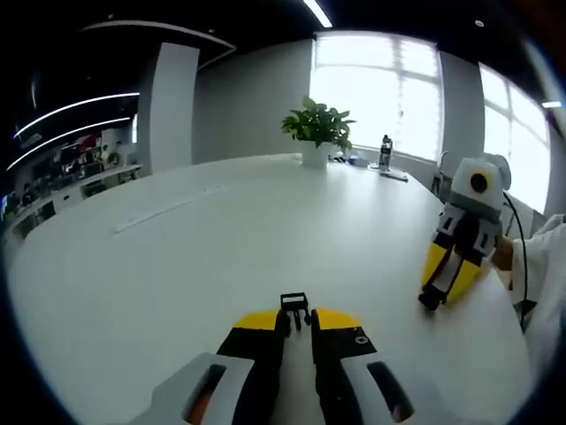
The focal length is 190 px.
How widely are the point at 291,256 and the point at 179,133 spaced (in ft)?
9.461

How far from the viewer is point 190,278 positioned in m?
0.159

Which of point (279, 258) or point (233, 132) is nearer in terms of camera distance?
point (279, 258)

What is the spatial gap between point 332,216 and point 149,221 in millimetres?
326

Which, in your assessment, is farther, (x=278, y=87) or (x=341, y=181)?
(x=278, y=87)

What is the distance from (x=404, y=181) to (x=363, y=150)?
4.649 feet

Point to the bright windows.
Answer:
[380, 97]

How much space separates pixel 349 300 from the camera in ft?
0.484

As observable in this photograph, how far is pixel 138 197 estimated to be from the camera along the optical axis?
385 mm

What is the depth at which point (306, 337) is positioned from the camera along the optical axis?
114 mm

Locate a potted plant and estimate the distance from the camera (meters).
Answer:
(317, 128), 0.814 meters

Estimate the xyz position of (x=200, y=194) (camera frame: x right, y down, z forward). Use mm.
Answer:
(-217, -69, 405)

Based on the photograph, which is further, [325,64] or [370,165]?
[325,64]

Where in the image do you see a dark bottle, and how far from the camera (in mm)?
[385,152], 1066 mm

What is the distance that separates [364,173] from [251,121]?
90.50 inches

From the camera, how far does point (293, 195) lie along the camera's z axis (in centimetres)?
42.1

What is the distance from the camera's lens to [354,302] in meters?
0.145

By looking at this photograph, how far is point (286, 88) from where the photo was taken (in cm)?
209.2

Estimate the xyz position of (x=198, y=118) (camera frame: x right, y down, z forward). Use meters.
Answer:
(-1.829, -2.062, 2.929)

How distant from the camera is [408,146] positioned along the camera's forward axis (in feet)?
5.922
